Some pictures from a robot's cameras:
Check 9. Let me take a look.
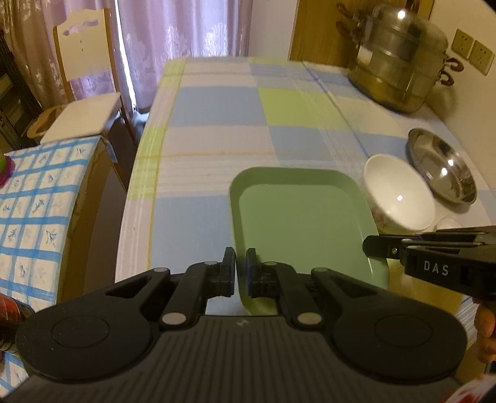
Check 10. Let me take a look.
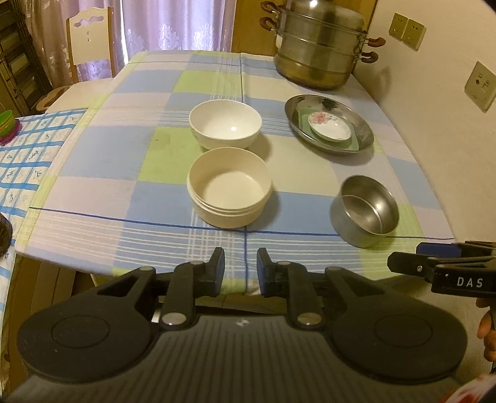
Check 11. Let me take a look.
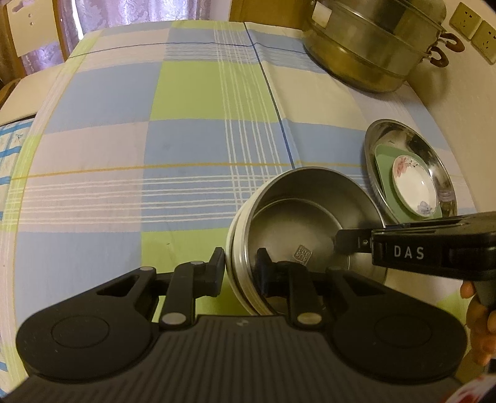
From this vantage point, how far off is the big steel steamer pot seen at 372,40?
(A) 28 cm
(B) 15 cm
(A)
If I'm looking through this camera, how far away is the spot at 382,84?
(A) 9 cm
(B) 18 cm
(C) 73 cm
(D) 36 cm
(D)
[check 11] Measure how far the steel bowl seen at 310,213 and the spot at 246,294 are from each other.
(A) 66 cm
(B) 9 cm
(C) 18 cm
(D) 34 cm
(B)
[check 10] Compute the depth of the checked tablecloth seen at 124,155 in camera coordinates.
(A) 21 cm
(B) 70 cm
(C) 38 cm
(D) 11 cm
(C)
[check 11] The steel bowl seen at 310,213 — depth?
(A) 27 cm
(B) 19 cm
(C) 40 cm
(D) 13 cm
(B)
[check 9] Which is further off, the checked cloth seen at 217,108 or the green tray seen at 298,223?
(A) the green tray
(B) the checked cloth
(B)
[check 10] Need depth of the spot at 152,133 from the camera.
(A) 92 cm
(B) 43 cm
(B)
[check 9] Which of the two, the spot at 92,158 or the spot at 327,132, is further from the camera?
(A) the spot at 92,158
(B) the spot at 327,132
(A)
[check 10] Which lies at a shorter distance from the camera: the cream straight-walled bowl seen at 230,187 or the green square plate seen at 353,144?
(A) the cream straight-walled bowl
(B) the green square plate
(A)
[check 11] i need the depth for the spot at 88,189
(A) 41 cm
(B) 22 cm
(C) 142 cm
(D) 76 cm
(B)
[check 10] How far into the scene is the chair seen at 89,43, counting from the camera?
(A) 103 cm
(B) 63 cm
(A)
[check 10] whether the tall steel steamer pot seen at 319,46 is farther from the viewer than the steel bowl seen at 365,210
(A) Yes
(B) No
(A)
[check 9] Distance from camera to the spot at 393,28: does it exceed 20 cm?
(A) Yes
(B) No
(A)
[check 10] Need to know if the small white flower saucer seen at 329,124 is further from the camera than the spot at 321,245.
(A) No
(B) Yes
(B)
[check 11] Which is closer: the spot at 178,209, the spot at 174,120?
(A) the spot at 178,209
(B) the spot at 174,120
(A)
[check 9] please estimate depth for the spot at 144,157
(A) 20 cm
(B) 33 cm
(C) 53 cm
(B)
